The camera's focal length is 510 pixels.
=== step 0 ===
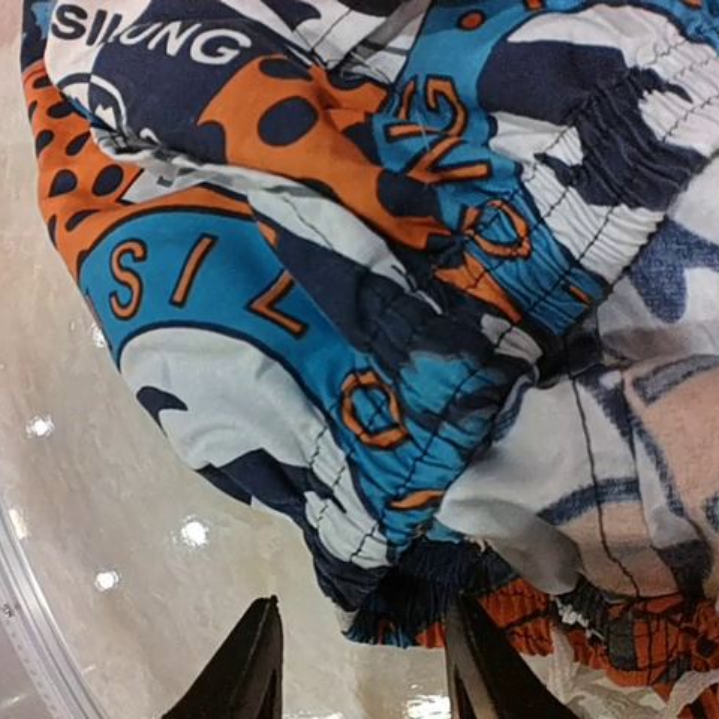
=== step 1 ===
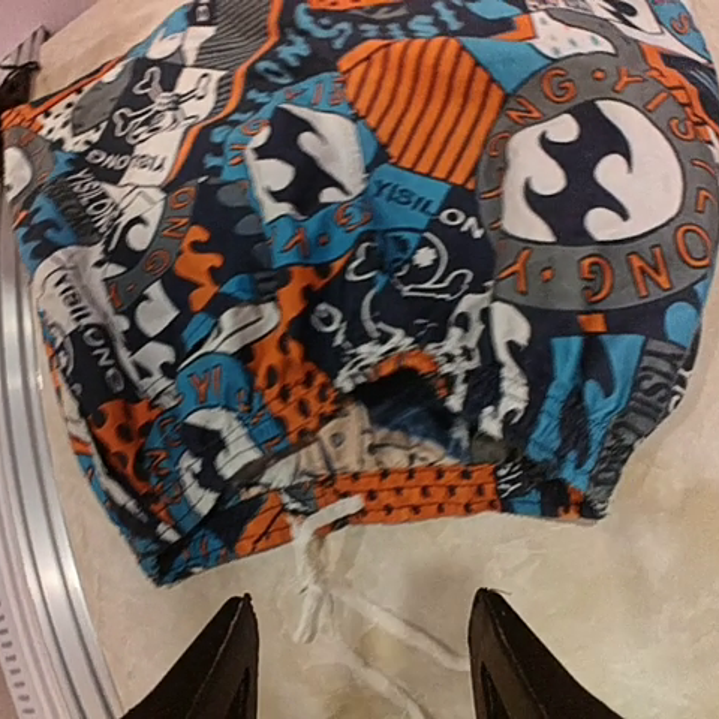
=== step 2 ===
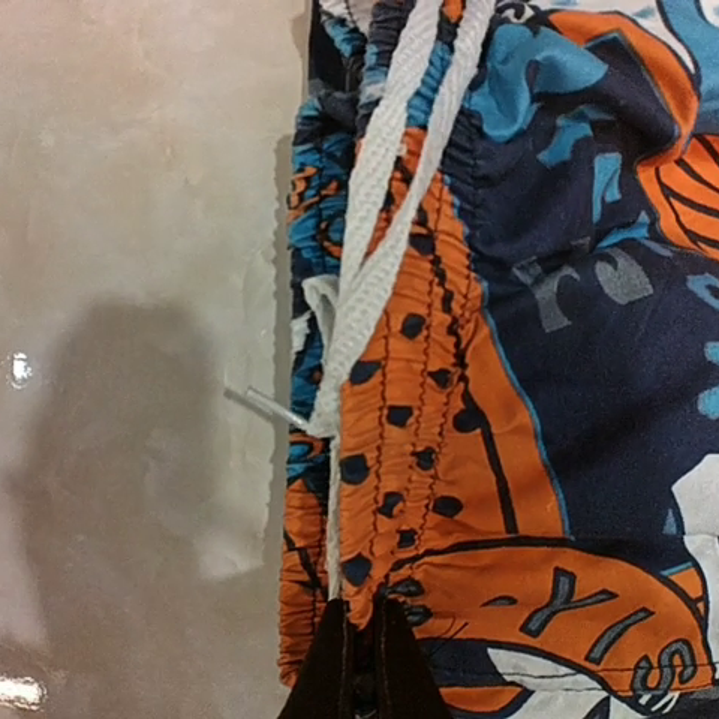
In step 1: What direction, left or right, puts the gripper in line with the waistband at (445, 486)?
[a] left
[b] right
b
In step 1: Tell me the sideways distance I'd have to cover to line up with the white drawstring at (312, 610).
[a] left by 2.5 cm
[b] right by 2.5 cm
a
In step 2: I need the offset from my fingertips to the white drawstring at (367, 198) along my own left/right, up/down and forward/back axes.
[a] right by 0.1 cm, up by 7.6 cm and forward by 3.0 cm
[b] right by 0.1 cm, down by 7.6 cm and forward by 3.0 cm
a
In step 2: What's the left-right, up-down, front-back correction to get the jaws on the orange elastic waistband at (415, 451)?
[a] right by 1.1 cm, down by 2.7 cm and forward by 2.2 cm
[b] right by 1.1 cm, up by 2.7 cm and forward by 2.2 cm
b
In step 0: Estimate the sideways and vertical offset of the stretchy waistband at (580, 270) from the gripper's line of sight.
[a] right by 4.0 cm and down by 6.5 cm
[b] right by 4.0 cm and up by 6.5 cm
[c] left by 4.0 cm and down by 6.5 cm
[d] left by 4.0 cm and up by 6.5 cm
b
